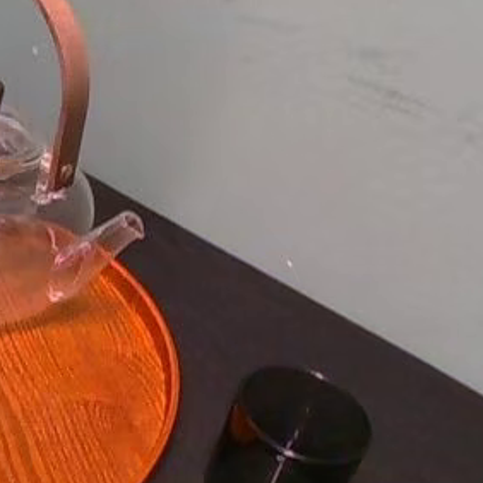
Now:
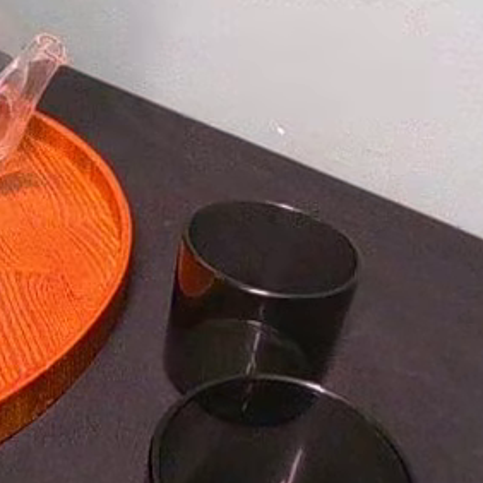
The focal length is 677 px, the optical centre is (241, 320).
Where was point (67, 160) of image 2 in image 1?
[117, 291]
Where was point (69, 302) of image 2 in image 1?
[130, 433]
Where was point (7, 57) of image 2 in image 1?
[90, 221]
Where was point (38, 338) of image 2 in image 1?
[108, 467]
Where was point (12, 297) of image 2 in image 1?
[84, 425]
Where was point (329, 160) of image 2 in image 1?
[331, 296]
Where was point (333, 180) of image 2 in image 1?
[333, 315]
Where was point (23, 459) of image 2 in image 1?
out of view
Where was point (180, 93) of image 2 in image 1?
[205, 222]
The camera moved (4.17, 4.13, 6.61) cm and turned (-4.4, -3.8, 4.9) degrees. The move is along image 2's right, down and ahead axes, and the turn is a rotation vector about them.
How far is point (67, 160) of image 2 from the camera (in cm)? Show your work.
Match in image 1: (117, 291)
Lens distortion: small
Corrected for the turn = (117, 291) rotated by (4.4, 3.8, -4.9) degrees = (158, 248)
Shift in x = 158 - 67 = 91 px
Pixels from centre = 158 - 241 = -83 px
Depth = (focal length * move right - pixels from centre * move ahead) / shift = (677 * 4.17 - (-83) * 6.61) / 91 = (2823.09 - (-548.63)) / 91 = 3371.72 / 91 = 37.1 cm
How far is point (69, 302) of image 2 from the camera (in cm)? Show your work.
Match in image 1: (130, 433)
Lens distortion: small
Corrected for the turn = (130, 433) rotated by (4.4, 3.8, -4.9) degrees = (184, 386)
Shift in x = 184 - 69 = 115 px
Pixels from centre = 184 - 241 = -57 px
Depth = (focal length * move right - pixels from centre * move ahead) / shift = (677 * 4.17 - (-57) * 6.61) / 115 = (2823.09 - (-376.77)) / 115 = 3199.86 / 115 = 27.8 cm
